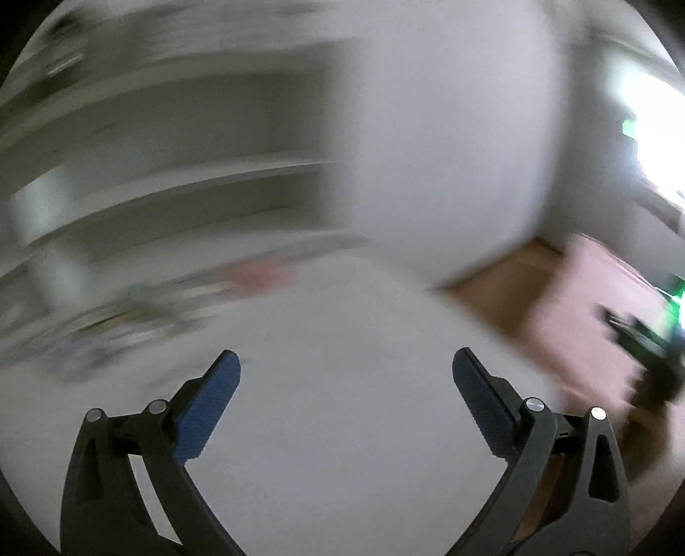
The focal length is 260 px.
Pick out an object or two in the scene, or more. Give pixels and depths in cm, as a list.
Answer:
- white tabletop [343,449]: 17.7 cm

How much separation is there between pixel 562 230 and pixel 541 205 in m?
0.493

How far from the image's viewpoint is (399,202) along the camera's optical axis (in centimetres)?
77.2

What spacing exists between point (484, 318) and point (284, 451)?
1.310 metres

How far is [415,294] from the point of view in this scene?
1.145ft

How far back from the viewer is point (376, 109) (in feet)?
1.816

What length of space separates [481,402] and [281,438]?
16.6 cm

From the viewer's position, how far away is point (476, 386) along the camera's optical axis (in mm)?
82

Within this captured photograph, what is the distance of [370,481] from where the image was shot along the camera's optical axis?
0.510ft

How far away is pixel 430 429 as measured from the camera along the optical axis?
0.194 meters

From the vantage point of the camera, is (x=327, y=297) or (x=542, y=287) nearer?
(x=327, y=297)

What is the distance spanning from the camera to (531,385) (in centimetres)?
22.2

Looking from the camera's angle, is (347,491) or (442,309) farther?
(442,309)

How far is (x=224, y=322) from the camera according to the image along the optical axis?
0.899 ft

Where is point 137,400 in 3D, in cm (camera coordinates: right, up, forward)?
(-19.5, -11.6, 17.3)

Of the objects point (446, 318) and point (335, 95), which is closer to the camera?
point (446, 318)

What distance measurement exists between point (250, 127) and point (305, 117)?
10.6cm

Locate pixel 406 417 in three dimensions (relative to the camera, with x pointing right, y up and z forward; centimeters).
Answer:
(5.7, -12.2, 20.4)
